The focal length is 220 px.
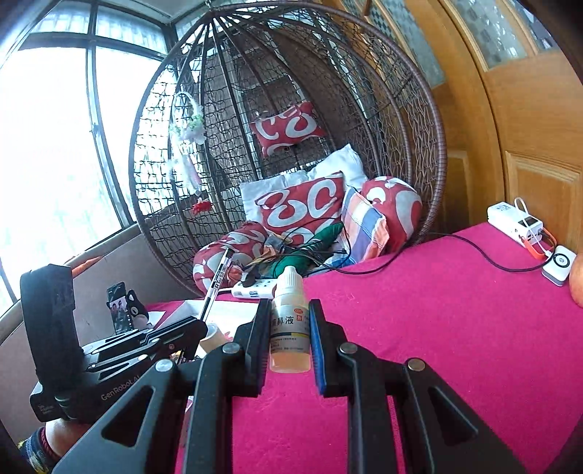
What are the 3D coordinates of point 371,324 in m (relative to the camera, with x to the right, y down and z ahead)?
(0.127, 0.120, 0.316)

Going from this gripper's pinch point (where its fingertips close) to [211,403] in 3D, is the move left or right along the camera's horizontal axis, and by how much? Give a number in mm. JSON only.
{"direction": "left", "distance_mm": 23}

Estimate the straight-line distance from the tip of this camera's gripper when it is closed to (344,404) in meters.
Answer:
0.185

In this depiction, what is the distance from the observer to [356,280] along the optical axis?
17.14 inches

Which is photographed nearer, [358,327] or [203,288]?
[358,327]

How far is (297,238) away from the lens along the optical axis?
86.5 cm

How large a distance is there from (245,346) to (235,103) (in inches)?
41.96

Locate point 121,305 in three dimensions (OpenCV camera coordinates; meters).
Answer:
(-0.460, 0.161, 0.476)

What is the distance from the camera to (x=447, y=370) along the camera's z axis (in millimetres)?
187

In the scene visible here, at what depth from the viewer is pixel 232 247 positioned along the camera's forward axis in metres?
0.723

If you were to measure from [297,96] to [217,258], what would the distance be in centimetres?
79.7

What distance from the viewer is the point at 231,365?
0.070 metres

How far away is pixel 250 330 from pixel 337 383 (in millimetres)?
44

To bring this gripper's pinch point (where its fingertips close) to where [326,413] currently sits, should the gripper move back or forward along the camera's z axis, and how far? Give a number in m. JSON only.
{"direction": "forward", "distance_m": 0.081}

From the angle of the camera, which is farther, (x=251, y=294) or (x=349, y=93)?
(x=349, y=93)

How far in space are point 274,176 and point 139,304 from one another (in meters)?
0.824

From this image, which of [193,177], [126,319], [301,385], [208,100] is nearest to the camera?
[301,385]

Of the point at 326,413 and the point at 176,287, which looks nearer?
the point at 326,413

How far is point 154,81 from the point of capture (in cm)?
50.5

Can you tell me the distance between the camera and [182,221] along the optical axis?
80.5 cm

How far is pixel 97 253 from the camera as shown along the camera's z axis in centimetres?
57.6

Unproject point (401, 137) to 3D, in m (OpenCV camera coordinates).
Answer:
(0.368, -0.358, 0.610)

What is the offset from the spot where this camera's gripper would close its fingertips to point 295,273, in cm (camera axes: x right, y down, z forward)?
(0.3, -2.0, 0.4)

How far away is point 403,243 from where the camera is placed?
1.459 ft

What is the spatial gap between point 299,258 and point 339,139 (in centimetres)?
63.0

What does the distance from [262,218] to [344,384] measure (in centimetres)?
89.6

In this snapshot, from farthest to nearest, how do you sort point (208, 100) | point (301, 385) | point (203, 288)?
point (208, 100) > point (203, 288) > point (301, 385)
